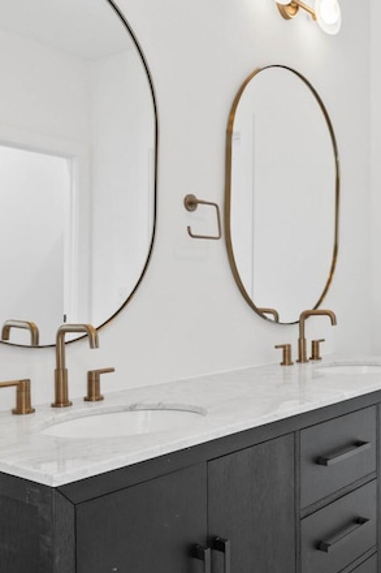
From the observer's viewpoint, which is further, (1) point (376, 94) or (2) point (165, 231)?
(1) point (376, 94)

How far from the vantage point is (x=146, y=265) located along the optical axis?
197 centimetres

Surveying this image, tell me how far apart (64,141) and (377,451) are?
4.15 ft

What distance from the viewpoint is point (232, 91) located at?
7.61 feet

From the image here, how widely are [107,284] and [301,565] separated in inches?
34.7

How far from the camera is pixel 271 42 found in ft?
8.19

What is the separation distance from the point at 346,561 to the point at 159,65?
1530 millimetres

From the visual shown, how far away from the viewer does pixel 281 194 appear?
2543 mm

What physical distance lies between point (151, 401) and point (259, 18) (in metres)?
1.48

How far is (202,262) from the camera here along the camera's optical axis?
7.18 ft

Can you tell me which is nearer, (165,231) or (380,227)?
(165,231)

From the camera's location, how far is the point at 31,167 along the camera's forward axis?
5.64 feet

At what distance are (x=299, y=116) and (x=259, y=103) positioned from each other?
0.29 metres

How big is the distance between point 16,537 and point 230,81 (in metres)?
1.66

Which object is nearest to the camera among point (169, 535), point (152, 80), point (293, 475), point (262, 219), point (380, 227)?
point (169, 535)

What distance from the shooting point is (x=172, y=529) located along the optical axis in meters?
1.31

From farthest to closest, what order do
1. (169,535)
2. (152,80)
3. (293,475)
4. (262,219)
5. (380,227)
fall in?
1. (380,227)
2. (262,219)
3. (152,80)
4. (293,475)
5. (169,535)

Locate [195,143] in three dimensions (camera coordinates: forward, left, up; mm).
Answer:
(2160, -21, 456)

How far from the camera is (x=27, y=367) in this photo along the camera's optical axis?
1.71 m

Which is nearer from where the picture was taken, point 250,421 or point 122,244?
point 250,421

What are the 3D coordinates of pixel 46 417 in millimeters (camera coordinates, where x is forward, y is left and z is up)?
(1599, 326, -300)

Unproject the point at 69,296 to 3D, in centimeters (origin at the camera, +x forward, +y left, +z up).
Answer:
(179, 31, -2)

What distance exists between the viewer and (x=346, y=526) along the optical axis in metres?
1.85
